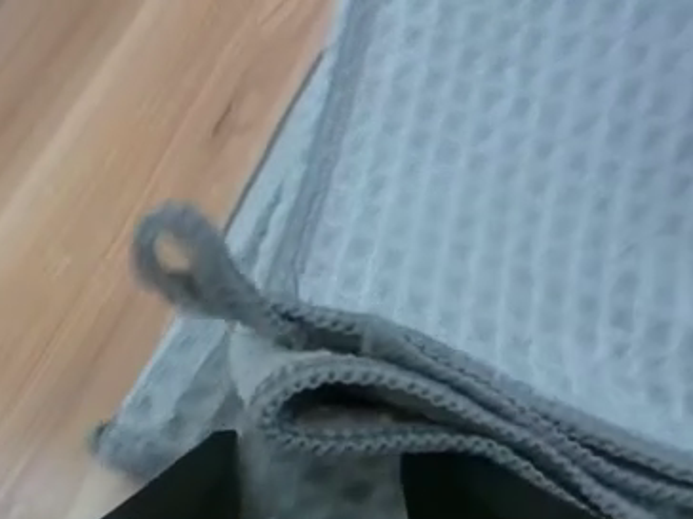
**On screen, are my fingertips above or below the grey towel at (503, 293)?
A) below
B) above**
A)

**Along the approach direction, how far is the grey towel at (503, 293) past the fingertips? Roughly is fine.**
4 centimeters

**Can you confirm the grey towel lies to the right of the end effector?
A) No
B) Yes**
B)

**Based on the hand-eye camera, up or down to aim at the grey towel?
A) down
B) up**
B)

